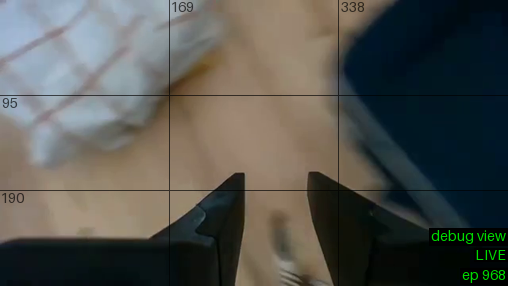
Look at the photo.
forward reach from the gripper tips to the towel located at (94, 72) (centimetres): 16.8
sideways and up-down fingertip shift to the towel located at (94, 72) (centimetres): left by 16.8 and up by 3.2
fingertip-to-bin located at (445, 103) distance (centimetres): 27.7
